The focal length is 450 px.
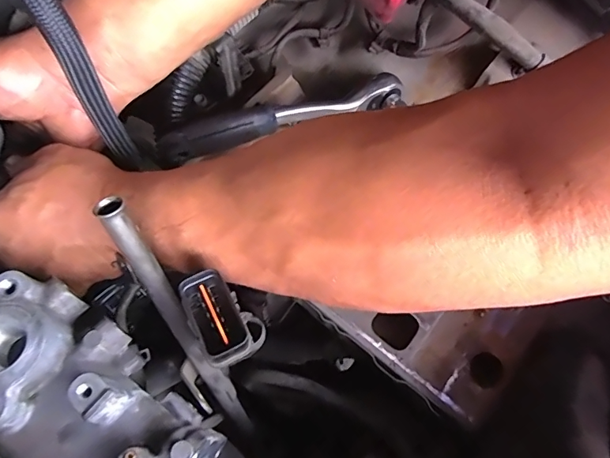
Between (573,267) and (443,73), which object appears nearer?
(573,267)

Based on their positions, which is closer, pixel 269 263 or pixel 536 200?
pixel 536 200

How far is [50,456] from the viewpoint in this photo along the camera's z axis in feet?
0.679

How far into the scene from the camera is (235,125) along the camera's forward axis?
12.72 inches

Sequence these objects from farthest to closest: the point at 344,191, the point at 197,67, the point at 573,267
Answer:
1. the point at 197,67
2. the point at 344,191
3. the point at 573,267

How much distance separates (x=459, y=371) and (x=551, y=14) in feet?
0.911

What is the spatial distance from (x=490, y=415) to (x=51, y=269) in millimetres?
299

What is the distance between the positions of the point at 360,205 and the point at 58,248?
0.638 ft

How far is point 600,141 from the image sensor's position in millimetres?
128

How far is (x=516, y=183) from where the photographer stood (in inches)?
5.84

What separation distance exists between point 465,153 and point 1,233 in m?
0.257

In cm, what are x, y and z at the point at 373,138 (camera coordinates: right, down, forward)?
(2.8, -3.8, 18.5)

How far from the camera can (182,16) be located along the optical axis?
27.1 centimetres

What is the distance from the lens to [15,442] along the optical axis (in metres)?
0.210

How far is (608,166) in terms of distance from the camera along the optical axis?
0.126 meters

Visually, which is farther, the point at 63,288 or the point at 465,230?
the point at 63,288

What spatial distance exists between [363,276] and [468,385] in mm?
178

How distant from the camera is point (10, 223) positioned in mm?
259

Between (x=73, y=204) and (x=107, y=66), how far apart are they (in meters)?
0.096

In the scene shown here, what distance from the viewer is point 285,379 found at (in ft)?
1.084

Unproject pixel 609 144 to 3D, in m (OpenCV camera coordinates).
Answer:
(0.086, -0.024, 0.125)

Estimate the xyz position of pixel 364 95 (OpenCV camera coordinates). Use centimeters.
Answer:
(4.8, -10.6, 35.6)

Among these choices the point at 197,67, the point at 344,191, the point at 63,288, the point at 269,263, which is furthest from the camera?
the point at 197,67
